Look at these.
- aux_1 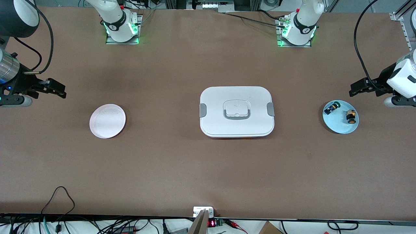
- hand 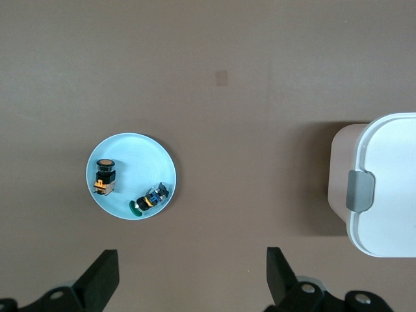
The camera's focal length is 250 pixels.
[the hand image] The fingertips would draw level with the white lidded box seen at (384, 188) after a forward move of 0.220m.
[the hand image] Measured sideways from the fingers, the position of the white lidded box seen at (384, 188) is 0.277m to the right.
